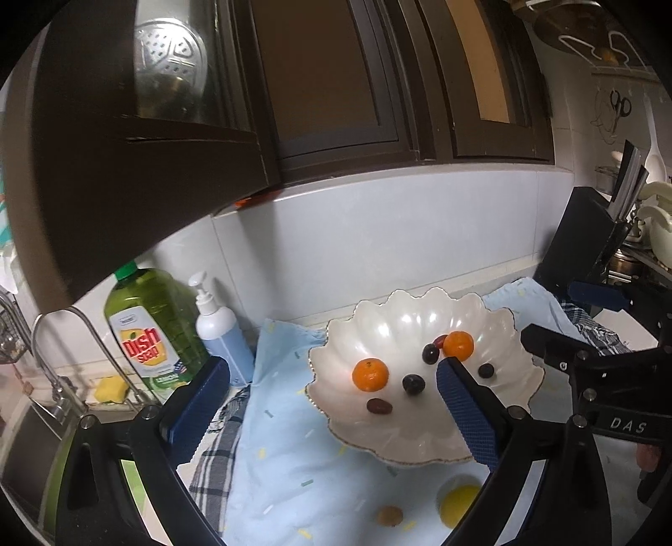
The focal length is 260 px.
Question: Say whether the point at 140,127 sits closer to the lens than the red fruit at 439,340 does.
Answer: yes

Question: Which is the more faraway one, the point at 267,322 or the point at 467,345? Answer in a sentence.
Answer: Out of the point at 267,322 and the point at 467,345, the one further from the camera is the point at 267,322.

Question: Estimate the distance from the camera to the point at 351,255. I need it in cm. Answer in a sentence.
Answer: Judging by eye, the point at 351,255 is 37.6 cm from the camera.

